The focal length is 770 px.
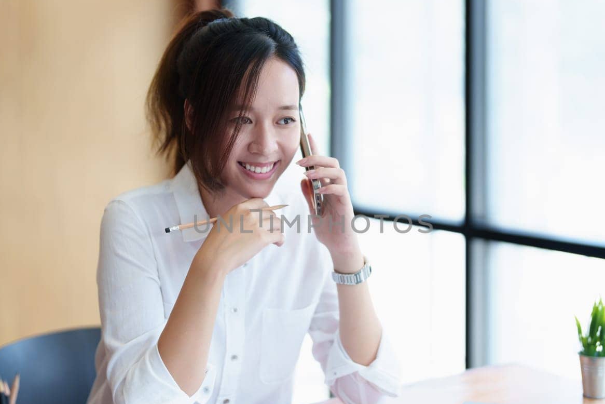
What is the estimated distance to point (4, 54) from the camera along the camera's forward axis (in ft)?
10.4

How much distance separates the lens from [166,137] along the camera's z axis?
1.75 m

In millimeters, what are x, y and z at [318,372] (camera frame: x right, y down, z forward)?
(75, 779, 3492)

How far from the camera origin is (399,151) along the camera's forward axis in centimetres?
305

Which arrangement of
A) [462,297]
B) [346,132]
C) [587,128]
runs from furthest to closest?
[346,132] → [462,297] → [587,128]

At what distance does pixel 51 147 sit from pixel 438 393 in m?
2.31

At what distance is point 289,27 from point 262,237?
2295mm

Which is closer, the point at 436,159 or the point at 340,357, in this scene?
the point at 340,357

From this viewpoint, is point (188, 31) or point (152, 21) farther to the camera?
point (152, 21)

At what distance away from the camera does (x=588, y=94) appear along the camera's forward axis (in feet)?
7.63

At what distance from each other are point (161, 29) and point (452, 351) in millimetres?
2006

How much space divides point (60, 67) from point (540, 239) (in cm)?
214

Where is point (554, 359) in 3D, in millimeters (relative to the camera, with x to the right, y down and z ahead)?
(823, 513, 2476)

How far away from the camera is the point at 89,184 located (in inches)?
136

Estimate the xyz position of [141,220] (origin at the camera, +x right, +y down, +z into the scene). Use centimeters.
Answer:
(-33, 4, 155)

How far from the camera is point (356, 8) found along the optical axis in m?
3.24

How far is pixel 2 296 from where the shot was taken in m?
3.23

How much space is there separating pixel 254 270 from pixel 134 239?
0.28 m

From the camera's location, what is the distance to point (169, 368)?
1.33 meters

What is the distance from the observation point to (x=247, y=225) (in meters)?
1.44

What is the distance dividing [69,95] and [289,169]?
1.84 metres

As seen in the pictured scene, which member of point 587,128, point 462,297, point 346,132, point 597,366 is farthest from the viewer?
point 346,132

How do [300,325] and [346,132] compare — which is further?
[346,132]
